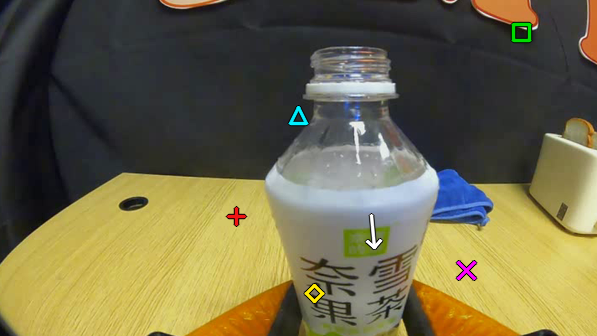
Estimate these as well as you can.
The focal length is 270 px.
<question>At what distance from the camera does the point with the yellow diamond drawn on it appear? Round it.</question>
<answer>9 cm</answer>
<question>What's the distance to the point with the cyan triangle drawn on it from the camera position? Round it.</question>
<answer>45 cm</answer>
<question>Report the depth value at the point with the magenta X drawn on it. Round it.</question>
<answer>23 cm</answer>
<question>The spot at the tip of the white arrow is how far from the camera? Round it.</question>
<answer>7 cm</answer>
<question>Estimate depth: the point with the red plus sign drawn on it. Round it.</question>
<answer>37 cm</answer>
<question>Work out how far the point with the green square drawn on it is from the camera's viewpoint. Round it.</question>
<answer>32 cm</answer>
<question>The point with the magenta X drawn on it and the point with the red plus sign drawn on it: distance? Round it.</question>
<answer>31 cm</answer>
